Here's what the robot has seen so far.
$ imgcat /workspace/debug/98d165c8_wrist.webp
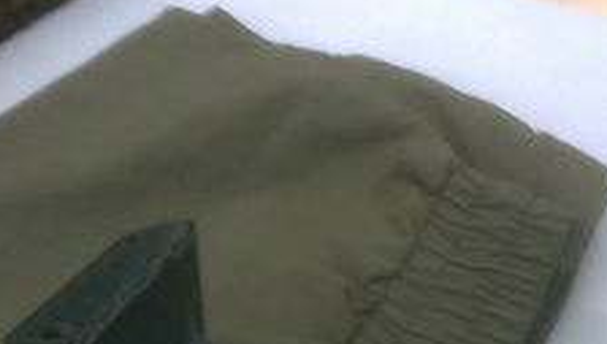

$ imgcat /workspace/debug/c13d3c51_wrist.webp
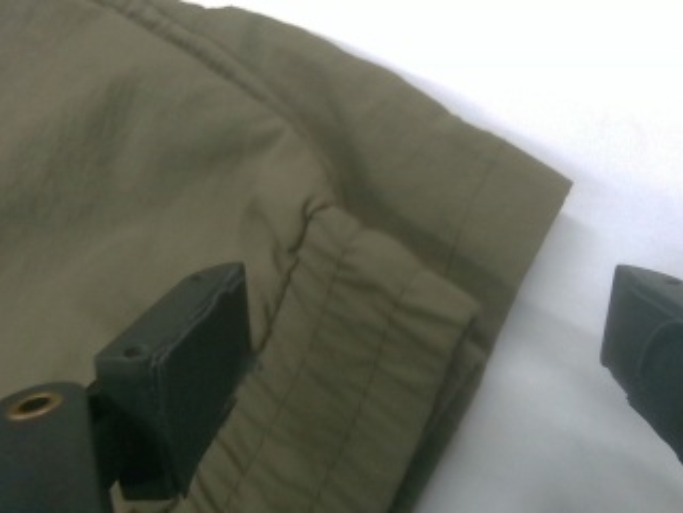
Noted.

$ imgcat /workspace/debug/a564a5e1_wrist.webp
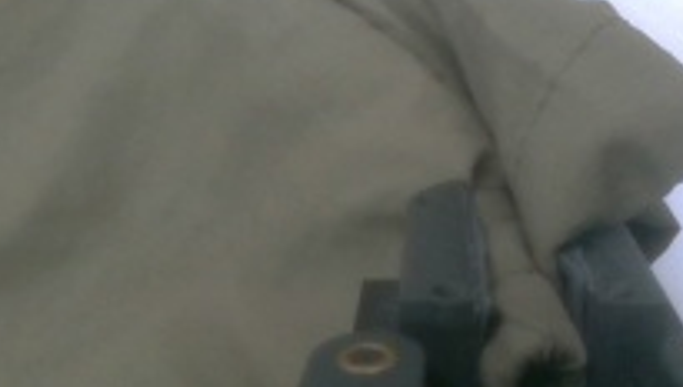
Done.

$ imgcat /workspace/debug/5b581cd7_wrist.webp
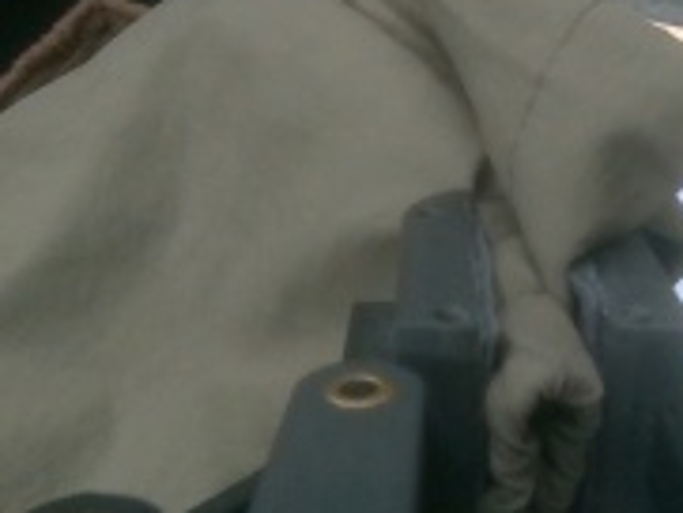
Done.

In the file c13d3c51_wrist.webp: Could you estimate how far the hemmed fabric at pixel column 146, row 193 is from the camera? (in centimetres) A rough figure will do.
The distance from the camera to the hemmed fabric at pixel column 146, row 193 is 16 cm.

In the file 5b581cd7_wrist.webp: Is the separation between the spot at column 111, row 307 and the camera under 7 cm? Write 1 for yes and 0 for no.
0

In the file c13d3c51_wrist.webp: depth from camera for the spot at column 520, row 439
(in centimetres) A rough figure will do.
The picture puts the spot at column 520, row 439 at a depth of 12 cm.

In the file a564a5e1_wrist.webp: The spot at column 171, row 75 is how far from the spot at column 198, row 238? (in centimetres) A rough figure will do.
The spot at column 171, row 75 lies at a distance from the spot at column 198, row 238 of about 4 cm.

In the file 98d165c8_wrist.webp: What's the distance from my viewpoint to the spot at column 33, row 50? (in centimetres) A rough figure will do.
The estimated depth of the spot at column 33, row 50 from the camera is 38 cm.

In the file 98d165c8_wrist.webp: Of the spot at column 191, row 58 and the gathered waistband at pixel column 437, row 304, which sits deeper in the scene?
Of the spot at column 191, row 58 and the gathered waistband at pixel column 437, row 304, the one farther from the camera is the spot at column 191, row 58.

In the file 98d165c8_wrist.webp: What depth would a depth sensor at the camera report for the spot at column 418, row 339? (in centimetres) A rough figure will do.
The range from the camera to the spot at column 418, row 339 is 18 cm.

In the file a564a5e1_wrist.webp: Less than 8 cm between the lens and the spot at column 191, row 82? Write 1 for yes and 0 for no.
0

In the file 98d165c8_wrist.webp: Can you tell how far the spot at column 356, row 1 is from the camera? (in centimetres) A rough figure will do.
The spot at column 356, row 1 sits 36 cm from the camera.

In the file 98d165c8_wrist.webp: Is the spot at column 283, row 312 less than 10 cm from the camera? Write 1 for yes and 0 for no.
0

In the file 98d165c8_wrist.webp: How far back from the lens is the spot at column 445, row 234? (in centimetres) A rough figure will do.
From where the picture was taken, the spot at column 445, row 234 is about 20 cm away.

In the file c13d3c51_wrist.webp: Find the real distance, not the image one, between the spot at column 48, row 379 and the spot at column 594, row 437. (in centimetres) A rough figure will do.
The distance from the spot at column 48, row 379 to the spot at column 594, row 437 is 17 cm.

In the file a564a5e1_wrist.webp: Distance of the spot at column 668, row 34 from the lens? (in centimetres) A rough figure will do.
Measured from the camera, the spot at column 668, row 34 is 16 cm away.

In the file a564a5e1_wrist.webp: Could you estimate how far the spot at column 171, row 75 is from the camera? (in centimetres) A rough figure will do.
By my estimate, the spot at column 171, row 75 is 19 cm from the camera.

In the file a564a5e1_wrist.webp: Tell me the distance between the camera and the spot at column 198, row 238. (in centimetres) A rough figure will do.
Seen from the camera, the spot at column 198, row 238 lies at a depth of 18 cm.

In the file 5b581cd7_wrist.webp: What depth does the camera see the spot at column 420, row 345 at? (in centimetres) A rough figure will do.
In camera coordinates, the spot at column 420, row 345 has a depth of 8 cm.

